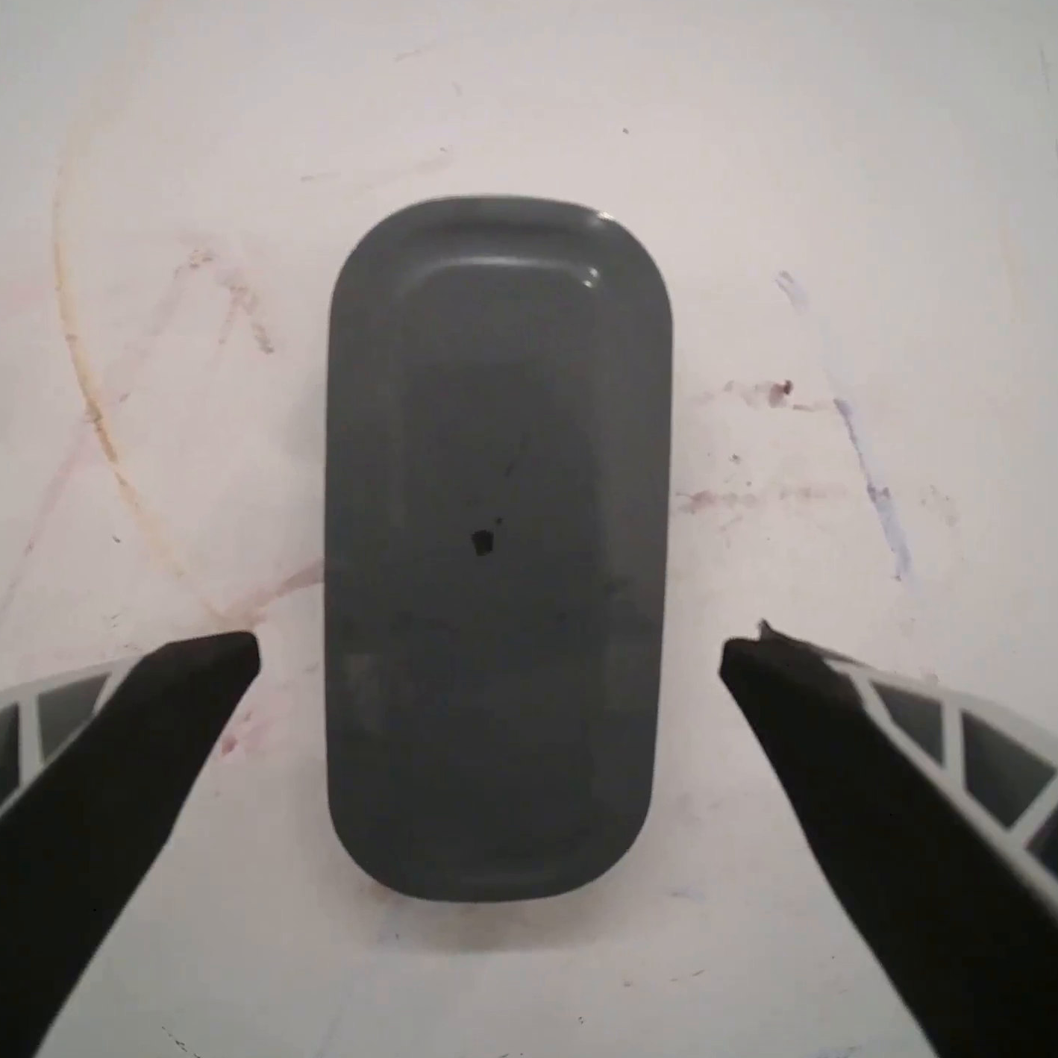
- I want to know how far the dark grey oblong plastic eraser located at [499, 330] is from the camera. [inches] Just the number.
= 4.5
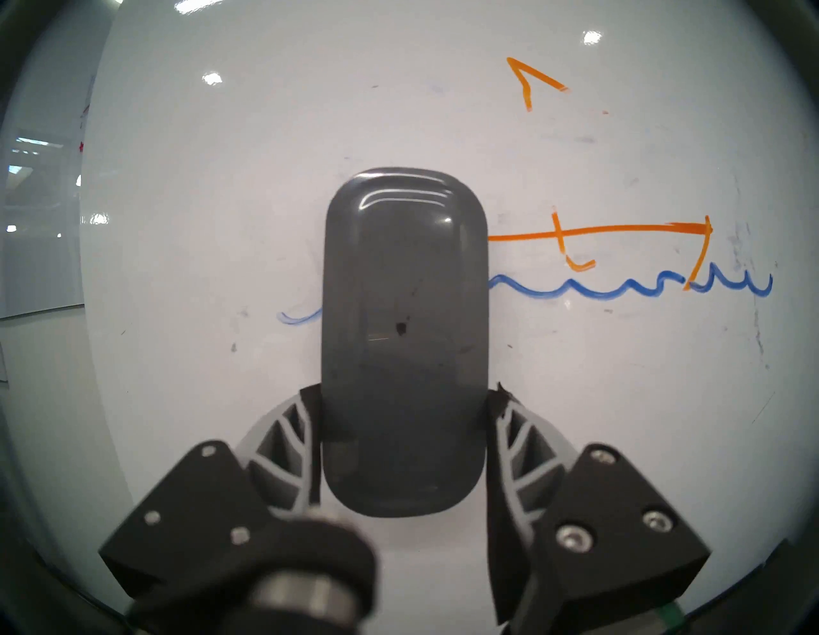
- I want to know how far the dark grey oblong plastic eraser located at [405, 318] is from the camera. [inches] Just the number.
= 4.3
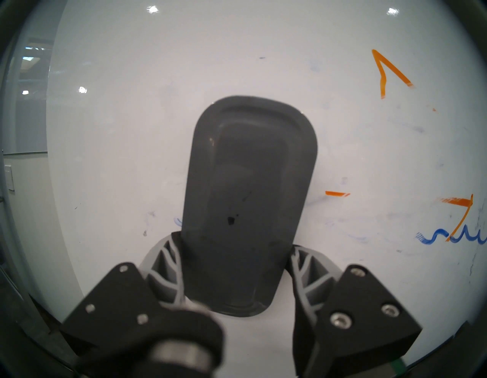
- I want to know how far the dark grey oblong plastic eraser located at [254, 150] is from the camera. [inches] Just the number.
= 3.6
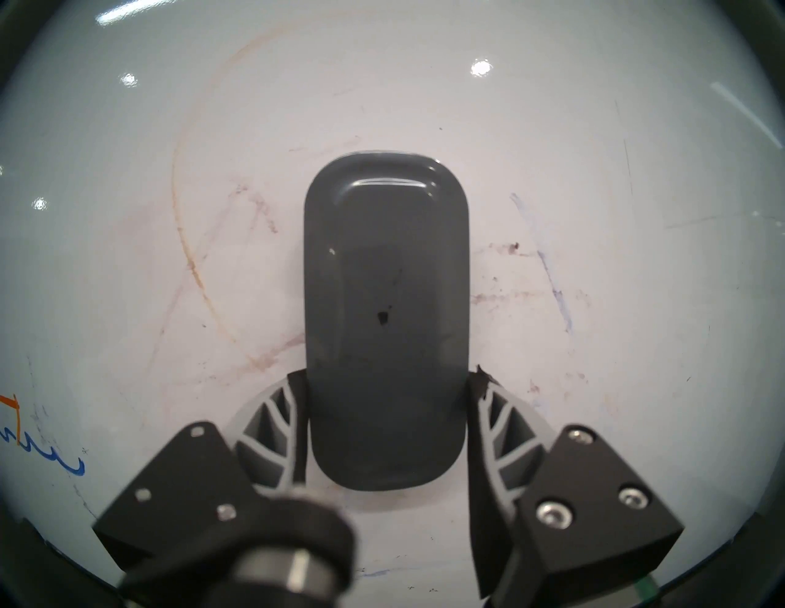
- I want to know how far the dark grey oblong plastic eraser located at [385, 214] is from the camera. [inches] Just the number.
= 3.9
